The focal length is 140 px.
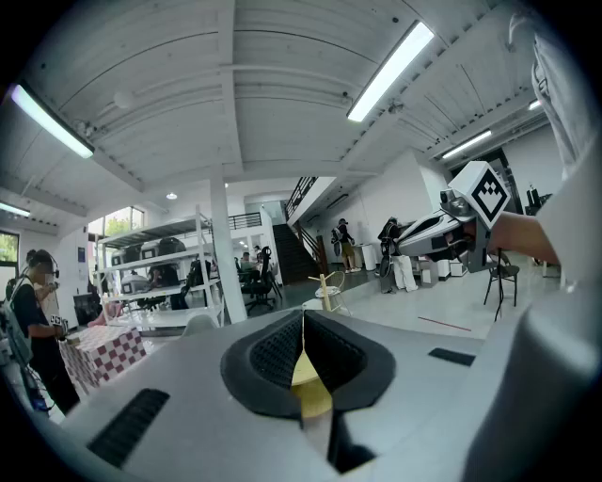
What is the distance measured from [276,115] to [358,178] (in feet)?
9.78

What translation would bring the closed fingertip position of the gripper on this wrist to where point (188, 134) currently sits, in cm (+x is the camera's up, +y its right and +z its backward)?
(139.4, -143.5, -115.9)

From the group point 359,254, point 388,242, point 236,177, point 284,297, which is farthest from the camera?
point 359,254

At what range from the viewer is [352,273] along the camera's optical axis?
3725 mm

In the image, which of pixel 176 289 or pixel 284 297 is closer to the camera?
pixel 176 289

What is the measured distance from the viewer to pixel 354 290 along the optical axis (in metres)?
2.56

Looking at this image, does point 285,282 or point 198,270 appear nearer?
point 198,270

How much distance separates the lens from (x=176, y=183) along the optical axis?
1822 millimetres

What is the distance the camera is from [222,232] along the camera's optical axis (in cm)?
198.3

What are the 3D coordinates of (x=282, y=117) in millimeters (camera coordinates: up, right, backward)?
(1564, -238, -1478)

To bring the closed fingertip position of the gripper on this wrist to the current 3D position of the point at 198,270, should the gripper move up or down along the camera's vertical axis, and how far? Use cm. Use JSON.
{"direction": "down", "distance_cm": 30.1}

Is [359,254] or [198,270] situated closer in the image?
[198,270]

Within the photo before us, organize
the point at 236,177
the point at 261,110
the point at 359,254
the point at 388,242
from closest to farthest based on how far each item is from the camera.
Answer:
the point at 261,110 → the point at 236,177 → the point at 388,242 → the point at 359,254

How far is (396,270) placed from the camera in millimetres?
2580

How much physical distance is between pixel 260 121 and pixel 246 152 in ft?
2.00

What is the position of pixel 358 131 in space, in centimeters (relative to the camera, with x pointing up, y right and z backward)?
(175.7, 93.0, -188.6)

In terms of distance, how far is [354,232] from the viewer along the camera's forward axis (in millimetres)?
4547

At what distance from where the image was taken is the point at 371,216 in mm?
3794

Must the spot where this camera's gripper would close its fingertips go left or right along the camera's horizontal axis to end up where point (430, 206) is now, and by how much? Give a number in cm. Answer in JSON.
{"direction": "right", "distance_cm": 255.6}

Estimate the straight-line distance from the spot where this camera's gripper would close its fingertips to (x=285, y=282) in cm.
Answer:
434.2

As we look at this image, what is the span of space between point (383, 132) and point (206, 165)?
2.90 m

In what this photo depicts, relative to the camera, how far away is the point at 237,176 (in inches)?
86.34

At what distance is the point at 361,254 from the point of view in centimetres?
417.6

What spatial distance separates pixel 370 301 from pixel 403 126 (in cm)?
318.4

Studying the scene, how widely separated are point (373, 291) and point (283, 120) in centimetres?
334.7

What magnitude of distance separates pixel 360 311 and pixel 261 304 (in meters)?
1.80

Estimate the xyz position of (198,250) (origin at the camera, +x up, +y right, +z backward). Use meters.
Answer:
(-0.130, -1.198, -1.459)
